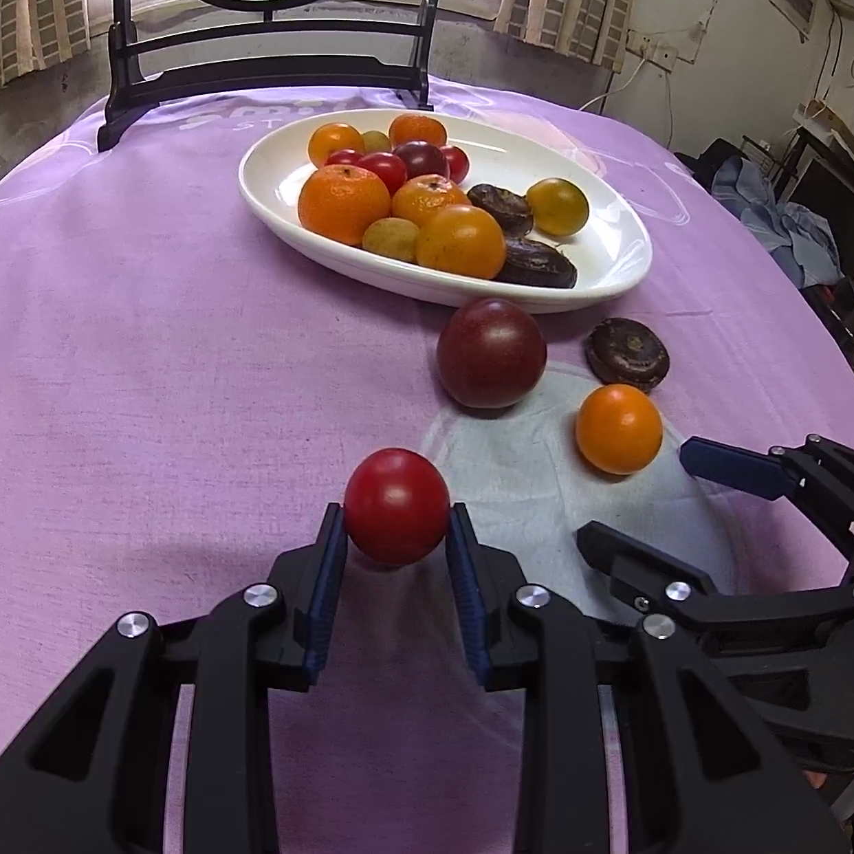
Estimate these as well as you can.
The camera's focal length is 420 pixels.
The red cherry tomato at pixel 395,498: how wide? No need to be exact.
Around 3 centimetres
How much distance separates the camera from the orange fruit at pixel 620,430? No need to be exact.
Around 14 centimetres
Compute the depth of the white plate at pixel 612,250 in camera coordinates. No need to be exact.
Around 23 centimetres
